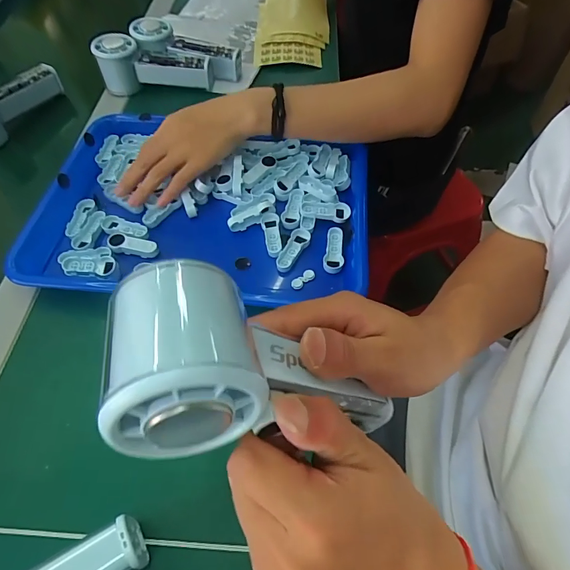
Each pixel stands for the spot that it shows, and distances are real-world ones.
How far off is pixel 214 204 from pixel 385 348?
0.28 m

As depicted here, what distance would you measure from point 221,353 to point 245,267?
0.24 m

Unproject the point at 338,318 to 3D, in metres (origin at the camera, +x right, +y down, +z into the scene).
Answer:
(0.028, 0.018, 0.202)

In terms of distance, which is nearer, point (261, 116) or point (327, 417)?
point (327, 417)

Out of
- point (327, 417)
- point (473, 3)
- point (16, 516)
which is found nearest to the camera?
point (327, 417)

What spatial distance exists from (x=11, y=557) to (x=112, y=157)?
1.235 ft

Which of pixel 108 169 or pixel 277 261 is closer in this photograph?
pixel 277 261

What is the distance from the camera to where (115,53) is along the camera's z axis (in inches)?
18.63

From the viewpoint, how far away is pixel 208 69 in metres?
0.50

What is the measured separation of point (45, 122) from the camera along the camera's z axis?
523 mm

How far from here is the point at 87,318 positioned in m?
0.34

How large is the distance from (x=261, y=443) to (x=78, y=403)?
0.22 m

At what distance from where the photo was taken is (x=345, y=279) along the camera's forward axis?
0.36 metres

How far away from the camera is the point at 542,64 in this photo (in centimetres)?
162.1

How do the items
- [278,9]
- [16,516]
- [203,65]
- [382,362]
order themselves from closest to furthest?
[382,362] → [16,516] → [203,65] → [278,9]

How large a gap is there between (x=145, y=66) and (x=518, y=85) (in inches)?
67.85

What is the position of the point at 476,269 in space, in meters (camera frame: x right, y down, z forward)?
(0.145, -0.012, 0.293)

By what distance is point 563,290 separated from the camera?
8.87 inches

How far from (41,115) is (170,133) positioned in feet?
0.91

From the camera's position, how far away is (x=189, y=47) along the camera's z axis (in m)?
0.51

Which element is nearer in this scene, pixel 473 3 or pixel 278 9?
pixel 473 3

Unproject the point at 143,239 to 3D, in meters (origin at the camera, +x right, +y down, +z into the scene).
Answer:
(-0.142, -0.046, 0.383)

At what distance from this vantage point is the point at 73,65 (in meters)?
1.08
